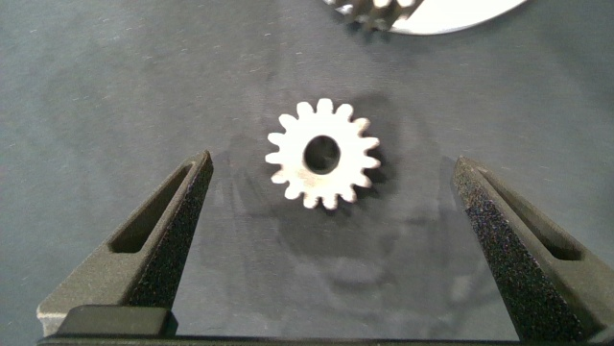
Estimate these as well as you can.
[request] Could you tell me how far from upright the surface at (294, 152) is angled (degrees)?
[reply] 88°
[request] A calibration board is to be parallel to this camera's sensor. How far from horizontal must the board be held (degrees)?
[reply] 7°
